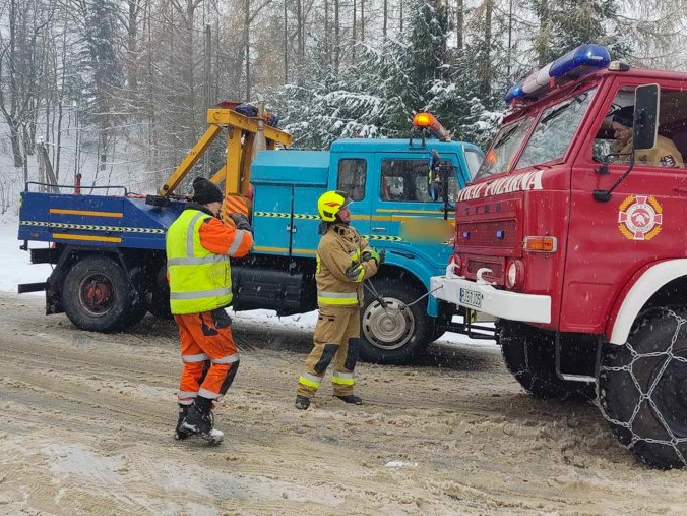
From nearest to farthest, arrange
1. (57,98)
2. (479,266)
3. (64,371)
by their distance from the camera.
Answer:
(479,266)
(64,371)
(57,98)

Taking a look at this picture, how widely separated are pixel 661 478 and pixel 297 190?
199 inches

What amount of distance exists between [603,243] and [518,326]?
1.22m

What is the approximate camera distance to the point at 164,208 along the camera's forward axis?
27.4ft

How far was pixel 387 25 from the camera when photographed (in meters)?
22.7

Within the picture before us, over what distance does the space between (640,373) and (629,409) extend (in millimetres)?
236

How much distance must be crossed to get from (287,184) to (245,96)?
57.9ft

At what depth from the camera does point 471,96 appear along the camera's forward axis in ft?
50.0

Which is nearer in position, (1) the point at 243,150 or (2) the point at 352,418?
(2) the point at 352,418

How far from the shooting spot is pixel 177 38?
74.3ft

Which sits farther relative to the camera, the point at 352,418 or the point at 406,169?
the point at 406,169

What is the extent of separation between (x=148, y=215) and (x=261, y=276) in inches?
70.9

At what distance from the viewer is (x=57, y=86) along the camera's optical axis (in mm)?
30721

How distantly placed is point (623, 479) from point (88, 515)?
3.03 m

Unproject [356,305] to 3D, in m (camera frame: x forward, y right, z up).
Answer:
(5.33, 0.11, -0.42)

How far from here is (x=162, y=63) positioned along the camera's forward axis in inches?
914

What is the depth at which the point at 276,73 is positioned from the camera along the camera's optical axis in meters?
24.9

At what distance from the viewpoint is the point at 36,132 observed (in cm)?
2975

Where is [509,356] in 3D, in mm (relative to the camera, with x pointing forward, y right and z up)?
(5486, 1530, -907)

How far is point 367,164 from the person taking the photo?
7.09 meters

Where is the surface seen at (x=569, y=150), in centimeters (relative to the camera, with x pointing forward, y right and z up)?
(386, 146, 70)

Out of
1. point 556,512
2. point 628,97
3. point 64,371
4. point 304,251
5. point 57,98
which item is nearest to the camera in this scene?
point 556,512

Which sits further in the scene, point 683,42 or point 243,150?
point 683,42
